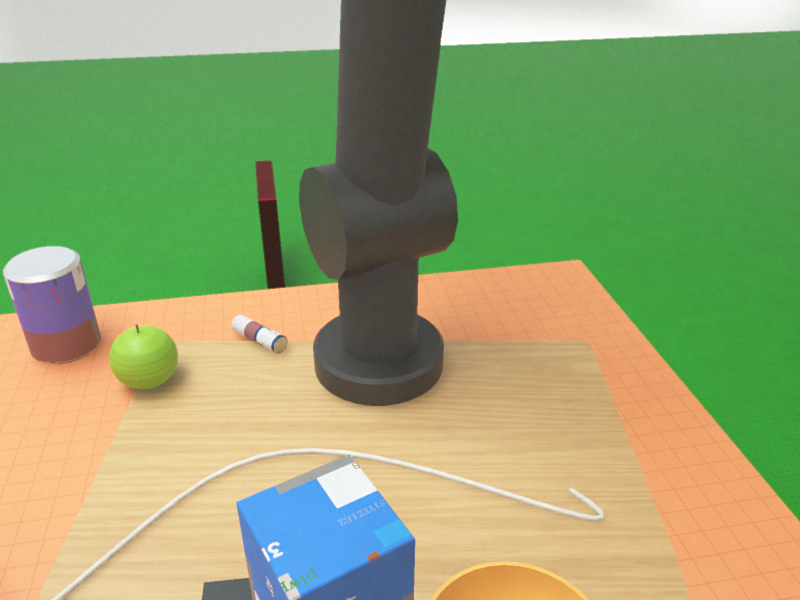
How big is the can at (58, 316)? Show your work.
Physical span ≈ 12.4 cm
Opposite edges: (36, 249), (73, 360)
Span in pixels = √((73 − 36)² + (360 − 249)²) = 117 px
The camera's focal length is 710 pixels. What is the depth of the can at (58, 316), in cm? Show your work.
Depth = focal length × physical span / span in pixels = 710 × 12.4 / 117 = 75.2 cm
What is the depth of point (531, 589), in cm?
50.9
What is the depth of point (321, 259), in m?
0.677
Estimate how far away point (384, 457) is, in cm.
65.2
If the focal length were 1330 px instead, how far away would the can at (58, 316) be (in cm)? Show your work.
Depth = focal length × physical span / span in pixels = 1330 × 12.4 / 117 = 141.0 cm
